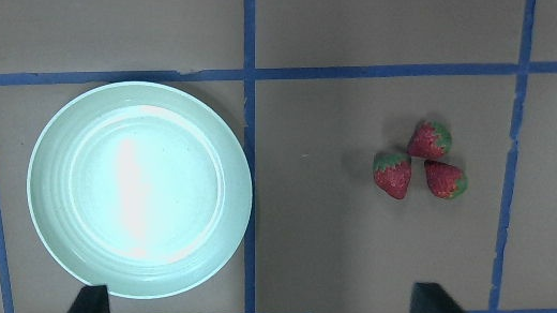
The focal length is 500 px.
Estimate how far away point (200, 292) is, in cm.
49.2
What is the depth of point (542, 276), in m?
0.49
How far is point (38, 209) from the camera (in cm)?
44.9
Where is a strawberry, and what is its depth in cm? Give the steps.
Pixel: (391, 167)
Endpoints: (392, 153), (392, 196)
Size in the image = 196 - 153 = 43 px
Physical size ≈ 3.8 cm
Distance = focal length × physical size / size in the image = 500 × 3.8 / 43 = 44.2 cm
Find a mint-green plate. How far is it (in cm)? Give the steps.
Pixel: (139, 189)
Endpoints: (27, 190), (251, 190)
Size in the image = 251 - 27 = 224 px
Physical size ≈ 19.7 cm
Distance = focal length × physical size / size in the image = 500 × 19.7 / 224 = 44.0 cm
